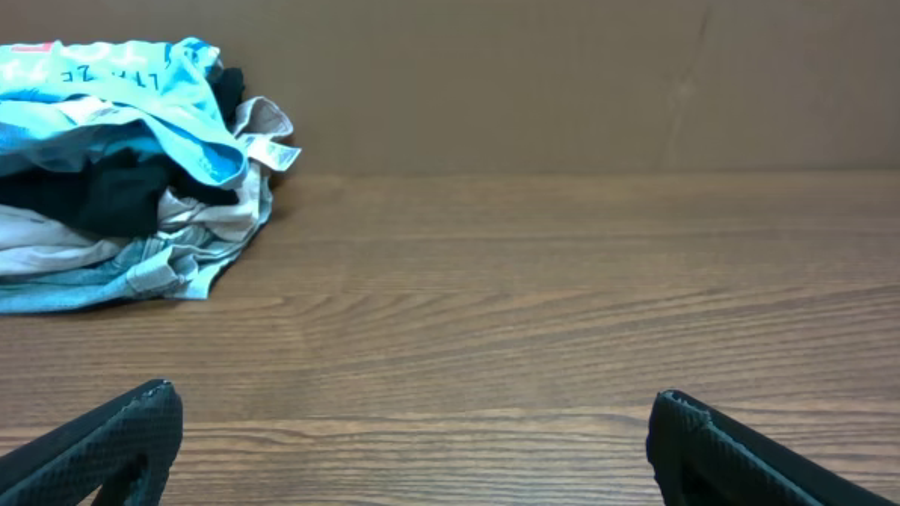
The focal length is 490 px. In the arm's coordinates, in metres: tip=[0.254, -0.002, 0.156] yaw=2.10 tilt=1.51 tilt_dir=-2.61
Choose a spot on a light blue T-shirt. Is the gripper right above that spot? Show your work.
Light blue T-shirt: at (70, 103)
Going straight down, the gripper lands: below the picture
Gap right in the picture ≈ -0.250 m
Gap up in the picture ≈ 0.283 m
Picture right, in the arm's axes = (cos(yaw), sin(yaw)) = (cos(2.10), sin(2.10)) = (-0.505, 0.863)
Picture up, in the arm's axes = (-sin(yaw), cos(yaw)) = (-0.863, -0.505)
Move = gap right * picture right + gap up * picture up = -0.250 * (-0.505, 0.863) + 0.283 * (-0.863, -0.505) = (-0.118, -0.359) m
Target = tip + move = (0.254, -0.002) + (-0.118, -0.359) = (0.136, -0.361) m
Distance to move = sqrt((-0.118)^2 + (-0.359)^2) = 0.378 m
Lined up (within 0.02 m)? 0.378 >= 0.02, so no
